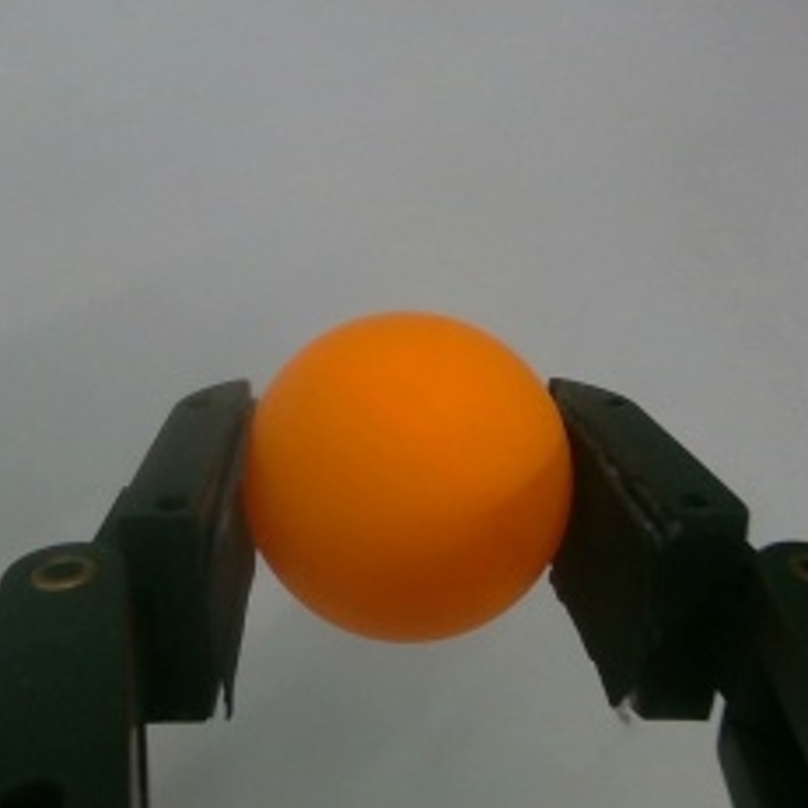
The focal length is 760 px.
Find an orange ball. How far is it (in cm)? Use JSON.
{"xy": [410, 456], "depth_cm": 7.0}
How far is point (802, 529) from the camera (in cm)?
24.8
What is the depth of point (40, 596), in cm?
6.3
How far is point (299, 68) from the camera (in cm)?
27.7
